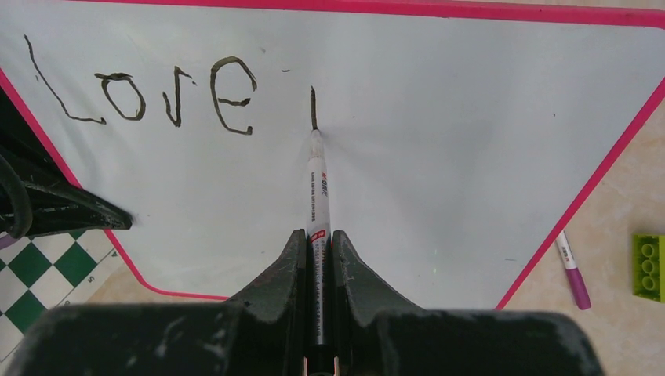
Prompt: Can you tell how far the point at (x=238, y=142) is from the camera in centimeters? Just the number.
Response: 20.7

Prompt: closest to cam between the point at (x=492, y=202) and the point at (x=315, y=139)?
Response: point at (x=315, y=139)

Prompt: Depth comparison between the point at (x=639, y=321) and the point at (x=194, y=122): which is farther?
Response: point at (x=639, y=321)

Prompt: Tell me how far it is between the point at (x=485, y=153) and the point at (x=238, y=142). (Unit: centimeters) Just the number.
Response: 14.8

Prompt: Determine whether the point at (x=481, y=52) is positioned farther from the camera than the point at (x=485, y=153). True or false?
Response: false

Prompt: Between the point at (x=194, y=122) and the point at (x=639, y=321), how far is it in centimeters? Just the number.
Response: 45.7

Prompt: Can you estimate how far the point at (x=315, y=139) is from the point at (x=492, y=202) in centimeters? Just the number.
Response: 12.8

